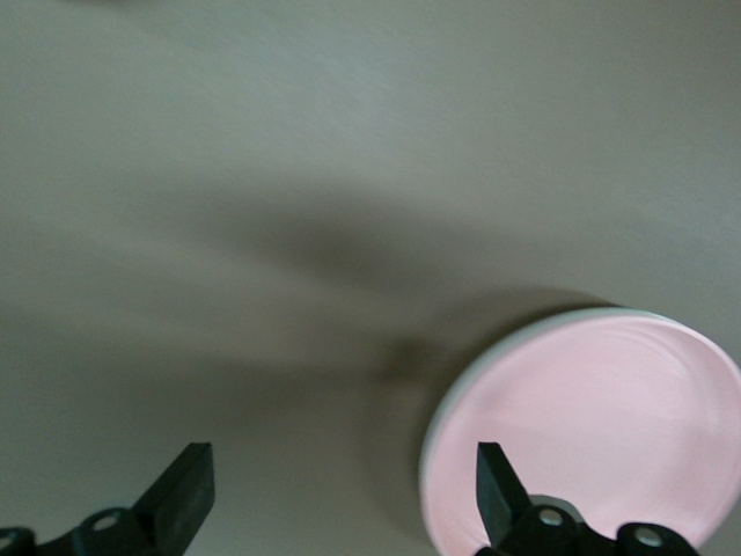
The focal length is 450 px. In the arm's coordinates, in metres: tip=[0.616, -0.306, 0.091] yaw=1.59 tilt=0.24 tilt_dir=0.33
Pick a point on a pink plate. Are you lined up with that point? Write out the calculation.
Pink plate: at (601, 440)
Where the gripper would land: (342, 342)
Gap right in the picture ≈ 0.152 m
Gap up in the picture ≈ -0.067 m
Picture right, in the arm's axes = (cos(yaw), sin(yaw)) = (cos(1.59), sin(1.59)) = (-0.019, 1.000)
Picture up, in the arm's axes = (-sin(yaw), cos(yaw)) = (-1.000, -0.019)
Move = gap right * picture right + gap up * picture up = 0.152 * (-0.019, 1.000) + (-0.067) * (-1.000, -0.019) = (0.064, 0.153) m
New position = tip + move = (0.616, -0.306) + (0.064, 0.153) = (0.680, -0.153) m
Length of the move = sqrt(0.064^2 + 0.153^2) = 0.166 m
Lined up (within 0.02 m)? 0.166 >= 0.02, so no
